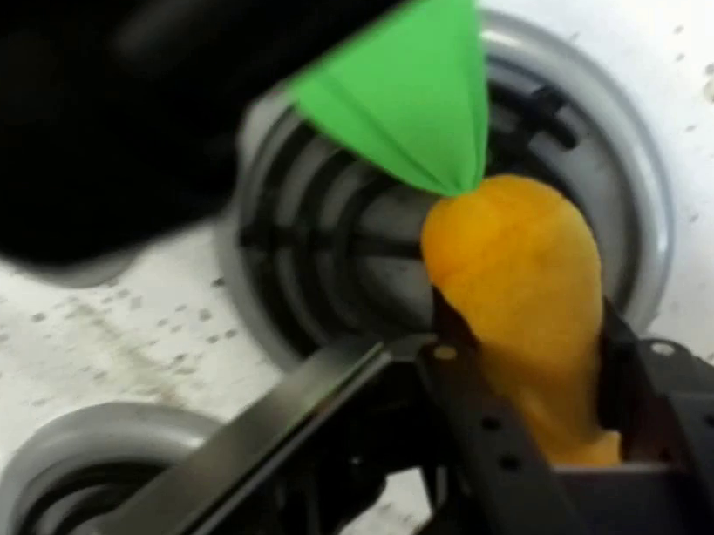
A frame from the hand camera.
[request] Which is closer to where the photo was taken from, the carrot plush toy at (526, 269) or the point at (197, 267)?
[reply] The carrot plush toy at (526, 269).
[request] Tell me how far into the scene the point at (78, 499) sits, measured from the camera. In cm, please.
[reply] I'd estimate 24.8cm.
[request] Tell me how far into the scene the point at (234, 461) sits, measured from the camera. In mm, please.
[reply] It's 96mm away.
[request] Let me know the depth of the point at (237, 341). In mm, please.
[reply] Looks like 226mm.
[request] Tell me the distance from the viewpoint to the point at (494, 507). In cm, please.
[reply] It's 7.7cm away.
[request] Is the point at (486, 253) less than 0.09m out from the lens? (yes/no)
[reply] no
